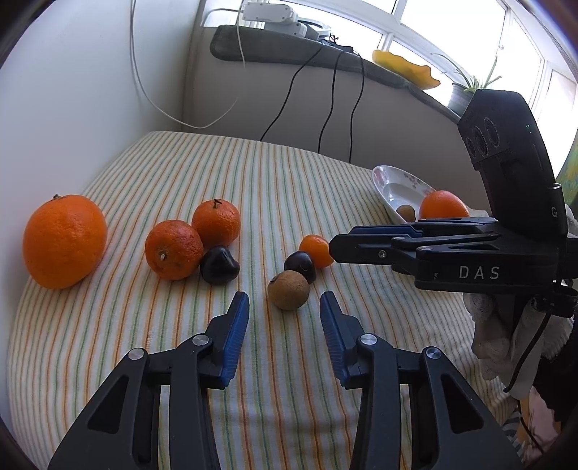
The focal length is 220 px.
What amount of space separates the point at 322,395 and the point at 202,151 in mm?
282

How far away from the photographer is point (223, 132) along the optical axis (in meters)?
0.429

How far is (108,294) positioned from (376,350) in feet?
0.505

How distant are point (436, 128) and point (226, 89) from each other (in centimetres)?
51.8

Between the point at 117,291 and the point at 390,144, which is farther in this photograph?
the point at 390,144

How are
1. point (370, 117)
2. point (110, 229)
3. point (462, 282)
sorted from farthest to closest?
point (370, 117)
point (110, 229)
point (462, 282)

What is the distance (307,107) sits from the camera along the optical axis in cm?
39.4

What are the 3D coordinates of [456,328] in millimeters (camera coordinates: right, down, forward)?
(168, 86, 156)

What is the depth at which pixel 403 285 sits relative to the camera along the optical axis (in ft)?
0.600

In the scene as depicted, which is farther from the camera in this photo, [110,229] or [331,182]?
[331,182]

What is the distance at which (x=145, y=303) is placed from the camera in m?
0.115

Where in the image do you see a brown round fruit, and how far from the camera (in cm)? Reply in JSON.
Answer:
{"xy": [288, 290], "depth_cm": 12.9}

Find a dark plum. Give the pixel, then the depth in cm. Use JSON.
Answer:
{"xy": [300, 264], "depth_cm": 14.9}

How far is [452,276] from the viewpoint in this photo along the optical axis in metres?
0.073

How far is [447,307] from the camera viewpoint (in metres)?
0.172

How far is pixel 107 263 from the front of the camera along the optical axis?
0.124m

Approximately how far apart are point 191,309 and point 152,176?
0.158 m

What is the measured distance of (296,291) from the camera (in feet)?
0.426

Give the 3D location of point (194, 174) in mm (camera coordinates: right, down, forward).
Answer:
(-97, -71, 217)

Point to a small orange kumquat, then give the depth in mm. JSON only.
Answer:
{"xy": [315, 249], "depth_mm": 164}
